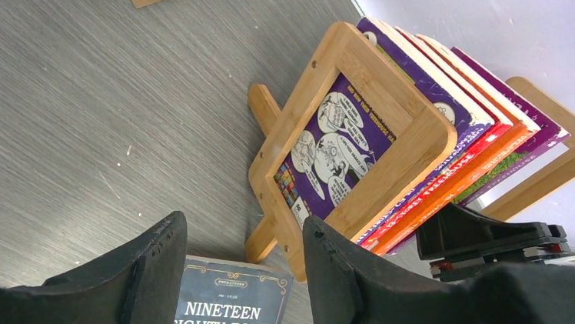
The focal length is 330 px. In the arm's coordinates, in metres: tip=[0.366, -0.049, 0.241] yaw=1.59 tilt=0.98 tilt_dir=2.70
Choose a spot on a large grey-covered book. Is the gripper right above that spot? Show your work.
Large grey-covered book: pixel (234, 292)
Spot straight below the gripper: (124, 193)
Error right in the picture ≈ 0.103 m
Error up in the picture ≈ -0.110 m
Picture right, in the arm's axes = (cos(yaw), sin(yaw)) = (cos(1.59), sin(1.59)) = (-0.019, 1.000)
Picture up, in the arm's axes = (-sin(yaw), cos(yaw)) = (-1.000, -0.019)
Move = error right × picture right + error up × picture up = 0.103 × (-0.019, 1.000) + (-0.110) × (-1.000, -0.019) = (0.108, 0.105) m
Goal = tip + move = (0.366, -0.049) + (0.108, 0.105) = (0.474, 0.056) m
Distance to move = √(0.108² + 0.105²) = 0.151 m
Lined up (within 0.02 m)? 0.151 ≥ 0.02, so no
